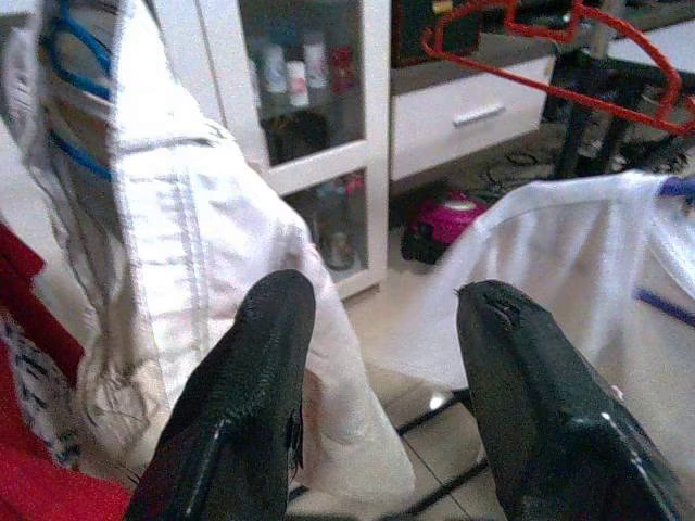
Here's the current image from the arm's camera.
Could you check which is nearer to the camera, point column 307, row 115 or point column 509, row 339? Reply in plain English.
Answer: I'd say point column 509, row 339.
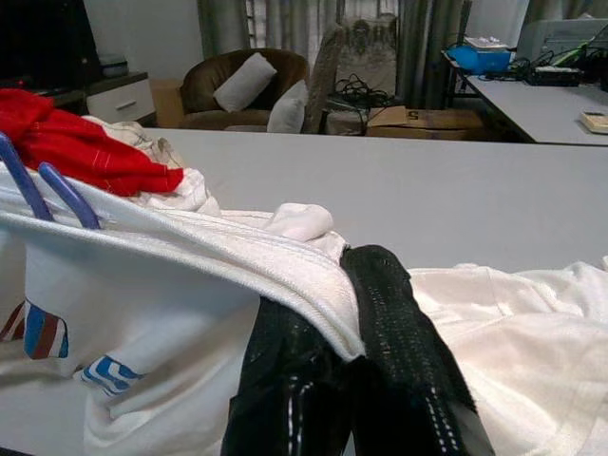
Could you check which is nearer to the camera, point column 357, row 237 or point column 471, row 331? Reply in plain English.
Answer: I'd say point column 471, row 331.
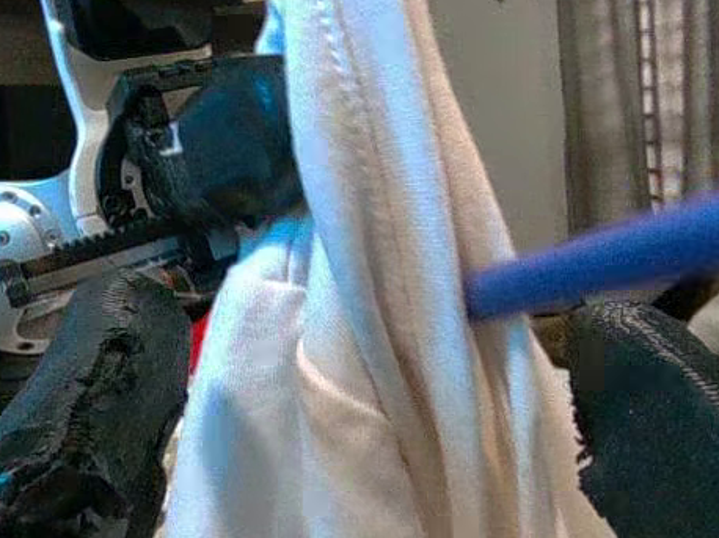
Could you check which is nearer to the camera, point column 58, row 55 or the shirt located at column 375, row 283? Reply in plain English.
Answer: I'd say the shirt located at column 375, row 283.
